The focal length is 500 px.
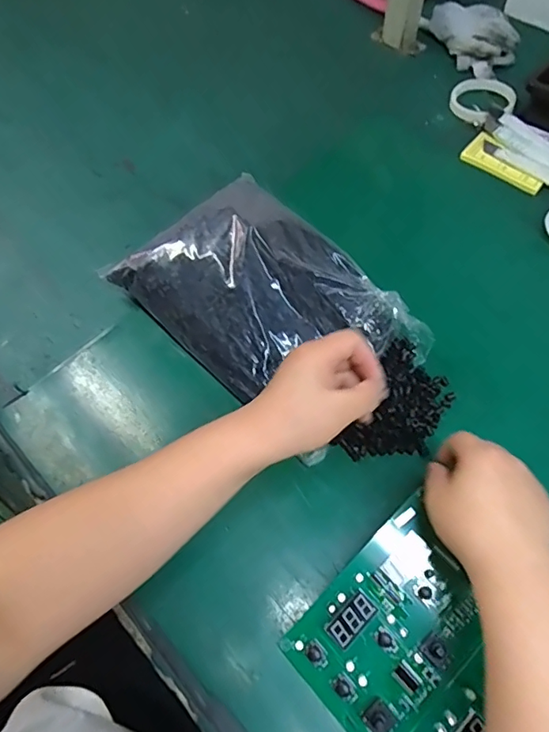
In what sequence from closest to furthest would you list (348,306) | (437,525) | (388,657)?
(437,525)
(388,657)
(348,306)

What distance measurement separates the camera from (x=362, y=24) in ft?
2.76

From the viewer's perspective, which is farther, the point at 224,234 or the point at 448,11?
the point at 448,11

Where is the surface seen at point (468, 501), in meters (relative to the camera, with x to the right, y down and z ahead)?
(0.126, 0.088, 0.330)

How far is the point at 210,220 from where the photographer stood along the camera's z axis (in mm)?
515

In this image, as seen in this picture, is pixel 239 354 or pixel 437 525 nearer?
pixel 437 525

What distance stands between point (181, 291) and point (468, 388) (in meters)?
0.30

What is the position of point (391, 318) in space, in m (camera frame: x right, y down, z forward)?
(0.103, -0.042, 0.442)

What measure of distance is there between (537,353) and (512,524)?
0.30 metres

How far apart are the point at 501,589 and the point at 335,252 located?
33.4 cm

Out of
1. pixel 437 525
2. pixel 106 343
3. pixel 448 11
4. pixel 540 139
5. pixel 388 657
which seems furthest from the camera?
pixel 448 11

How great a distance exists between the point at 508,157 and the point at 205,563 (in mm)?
607

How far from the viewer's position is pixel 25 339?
1.791 ft

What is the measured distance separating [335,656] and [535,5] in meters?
1.02

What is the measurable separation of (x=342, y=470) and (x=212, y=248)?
0.821 ft

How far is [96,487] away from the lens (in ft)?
1.12

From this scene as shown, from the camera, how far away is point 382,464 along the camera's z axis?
460 mm

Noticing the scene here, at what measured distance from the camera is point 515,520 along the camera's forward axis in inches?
12.36

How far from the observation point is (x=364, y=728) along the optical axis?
358mm

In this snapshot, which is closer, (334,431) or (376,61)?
(334,431)

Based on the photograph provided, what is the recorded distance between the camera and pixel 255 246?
49.5 centimetres

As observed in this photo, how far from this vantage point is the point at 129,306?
0.55 metres

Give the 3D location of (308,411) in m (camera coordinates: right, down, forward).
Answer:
(0.023, 0.031, 0.347)
